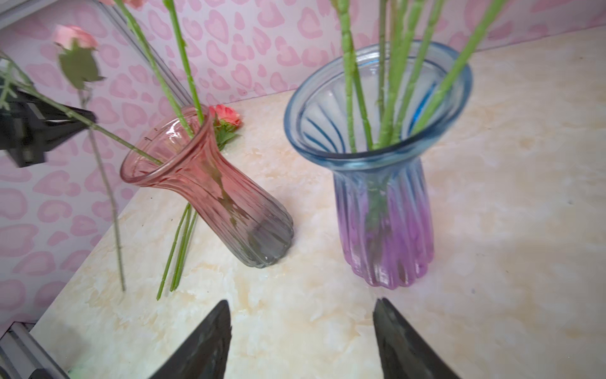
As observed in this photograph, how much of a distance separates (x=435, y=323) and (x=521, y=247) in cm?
12.4

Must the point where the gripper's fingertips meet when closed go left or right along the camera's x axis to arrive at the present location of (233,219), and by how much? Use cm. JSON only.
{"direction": "left", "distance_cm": 8.0}

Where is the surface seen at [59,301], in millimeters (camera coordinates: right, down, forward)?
(-544, 234, 476)

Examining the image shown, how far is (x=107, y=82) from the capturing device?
627 mm

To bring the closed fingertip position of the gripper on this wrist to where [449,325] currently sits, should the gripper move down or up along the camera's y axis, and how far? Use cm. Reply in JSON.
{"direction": "down", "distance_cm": 8.0}

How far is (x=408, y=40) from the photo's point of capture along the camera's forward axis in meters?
0.100

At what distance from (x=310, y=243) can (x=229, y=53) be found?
1.958 feet

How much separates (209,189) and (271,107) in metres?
0.449

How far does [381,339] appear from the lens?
86 millimetres

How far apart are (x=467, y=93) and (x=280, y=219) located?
250 mm

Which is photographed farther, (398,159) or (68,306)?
(68,306)

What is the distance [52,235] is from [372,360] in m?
0.783

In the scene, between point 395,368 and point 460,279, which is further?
point 460,279

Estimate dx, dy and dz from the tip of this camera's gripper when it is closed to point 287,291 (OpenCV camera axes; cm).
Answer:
(-1.9, 8.3, 20.7)

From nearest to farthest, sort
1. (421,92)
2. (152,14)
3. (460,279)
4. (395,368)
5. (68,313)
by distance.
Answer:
1. (395,368)
2. (421,92)
3. (460,279)
4. (68,313)
5. (152,14)

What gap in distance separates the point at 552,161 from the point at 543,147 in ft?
0.079

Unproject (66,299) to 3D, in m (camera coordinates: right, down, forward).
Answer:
(-0.524, 0.227, 0.471)

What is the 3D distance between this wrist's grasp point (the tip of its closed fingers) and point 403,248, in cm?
13.2

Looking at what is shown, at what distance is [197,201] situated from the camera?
0.224m

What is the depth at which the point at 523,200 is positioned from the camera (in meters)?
0.256

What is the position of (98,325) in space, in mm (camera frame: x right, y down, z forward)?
(-379, 235, 395)

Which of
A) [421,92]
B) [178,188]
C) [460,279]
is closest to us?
[421,92]

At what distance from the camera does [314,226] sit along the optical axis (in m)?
0.343

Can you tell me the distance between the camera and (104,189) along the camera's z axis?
63.3 cm

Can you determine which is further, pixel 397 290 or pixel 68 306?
pixel 68 306

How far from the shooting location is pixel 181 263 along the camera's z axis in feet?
1.310

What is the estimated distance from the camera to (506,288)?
0.717 ft
